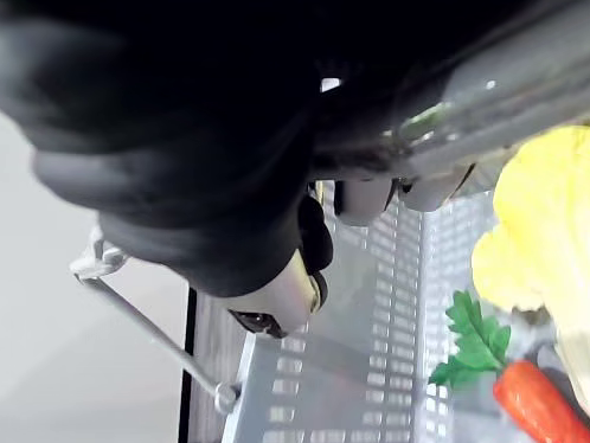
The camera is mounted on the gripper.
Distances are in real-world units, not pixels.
Point [344, 341] lies at a distance from point [281, 397] of about 6.1 cm.
Point [441, 151] lies at a distance from point [443, 223] of about 27.4 cm.
Point [374, 338] lies at a distance from point [132, 159] of about 25.0 cm.
The z-distance from the camera to point [443, 223] is 31.4 cm.
Comparing how far point [344, 341] and point [281, 397] are from the camera, the nearer is point [281, 397].
